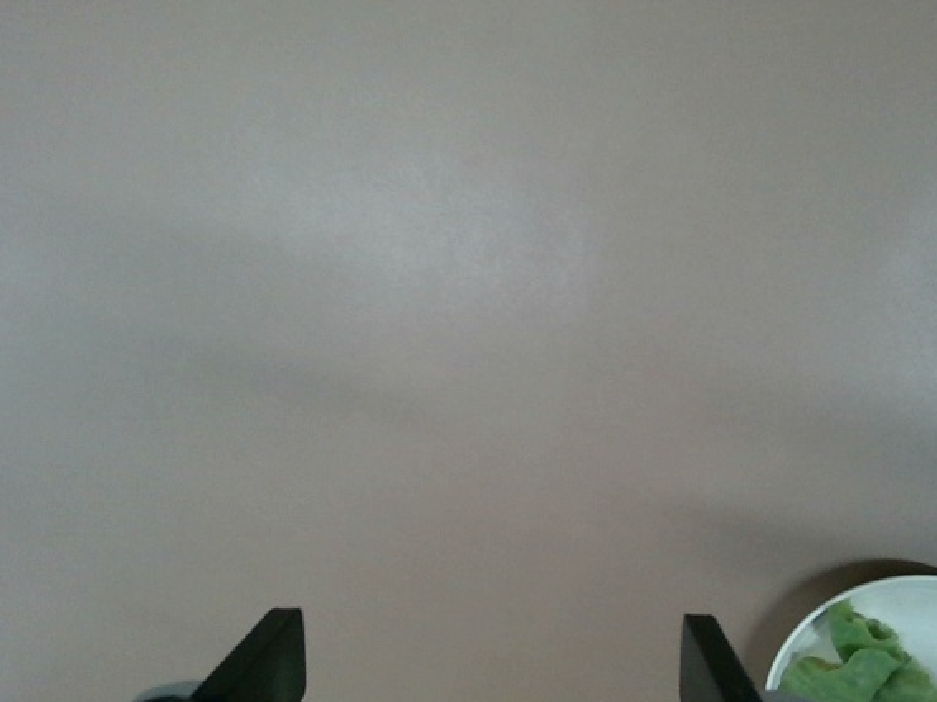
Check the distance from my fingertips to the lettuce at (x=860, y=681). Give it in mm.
It measures 363mm.
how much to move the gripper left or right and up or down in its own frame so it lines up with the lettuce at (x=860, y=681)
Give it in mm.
Move the gripper 226mm right and 144mm down.
